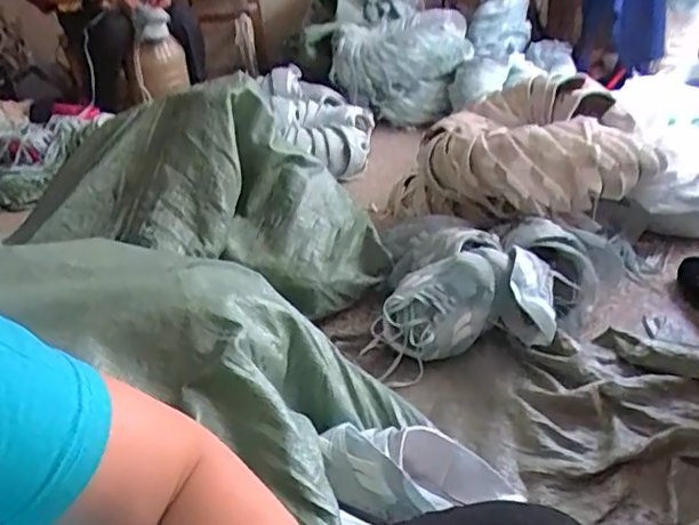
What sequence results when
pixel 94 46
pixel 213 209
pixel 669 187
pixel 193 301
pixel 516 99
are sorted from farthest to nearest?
pixel 94 46 > pixel 516 99 > pixel 669 187 > pixel 213 209 > pixel 193 301

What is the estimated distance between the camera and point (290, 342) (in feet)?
3.122

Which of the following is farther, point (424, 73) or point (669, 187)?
point (424, 73)

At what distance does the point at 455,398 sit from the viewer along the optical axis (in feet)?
3.768

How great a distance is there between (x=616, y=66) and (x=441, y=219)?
130.8 centimetres

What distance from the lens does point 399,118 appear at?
2.289 m

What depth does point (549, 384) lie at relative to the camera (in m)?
1.126

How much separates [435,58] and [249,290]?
65.82 inches

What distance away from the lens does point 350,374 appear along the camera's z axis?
1033mm

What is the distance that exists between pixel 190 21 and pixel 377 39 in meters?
0.687

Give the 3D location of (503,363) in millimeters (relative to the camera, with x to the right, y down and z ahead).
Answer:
(276, 181, 1185)

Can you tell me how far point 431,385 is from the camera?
3.881 feet

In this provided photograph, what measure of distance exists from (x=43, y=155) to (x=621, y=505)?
1.910m

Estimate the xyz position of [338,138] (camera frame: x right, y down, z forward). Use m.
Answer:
(-0.032, -0.363, 1.934)

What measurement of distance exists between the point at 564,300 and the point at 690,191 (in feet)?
1.241

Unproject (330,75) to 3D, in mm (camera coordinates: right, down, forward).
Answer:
(-69, -688, 2435)

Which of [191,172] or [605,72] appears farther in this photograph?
[605,72]

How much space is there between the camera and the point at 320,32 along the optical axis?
2447 millimetres

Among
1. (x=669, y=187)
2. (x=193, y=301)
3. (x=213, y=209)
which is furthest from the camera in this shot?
(x=669, y=187)

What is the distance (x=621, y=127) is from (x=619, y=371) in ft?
1.956

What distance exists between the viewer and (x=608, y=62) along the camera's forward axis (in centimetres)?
238.3

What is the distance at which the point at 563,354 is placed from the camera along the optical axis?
45.12 inches

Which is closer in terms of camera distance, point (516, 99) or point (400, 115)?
point (516, 99)
